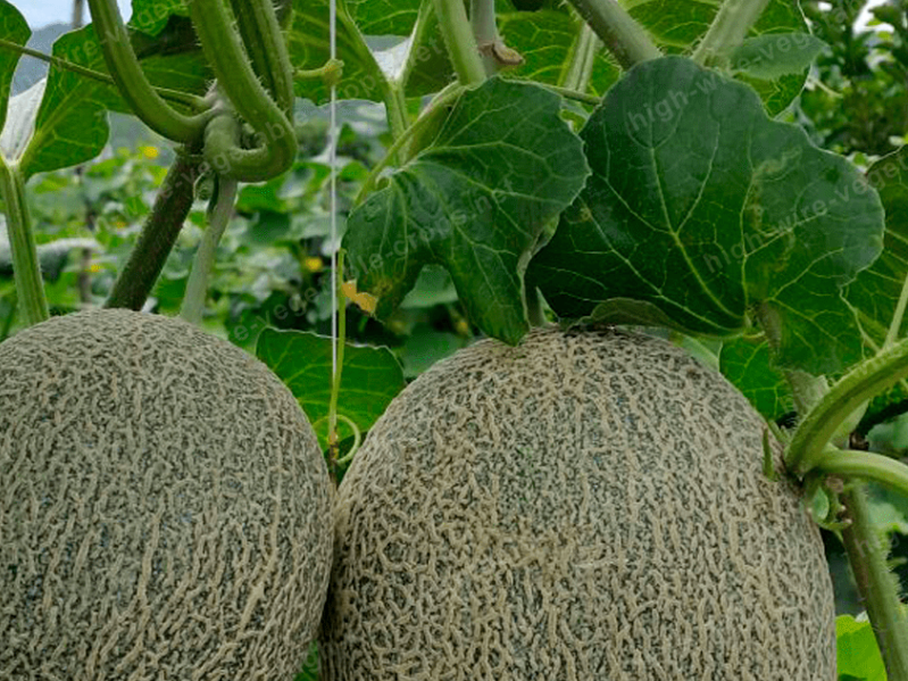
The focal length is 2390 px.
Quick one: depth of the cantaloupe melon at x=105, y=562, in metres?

0.721 metres

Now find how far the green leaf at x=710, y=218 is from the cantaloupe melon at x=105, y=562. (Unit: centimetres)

22.4 centimetres

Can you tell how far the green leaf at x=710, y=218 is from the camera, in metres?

0.772 metres

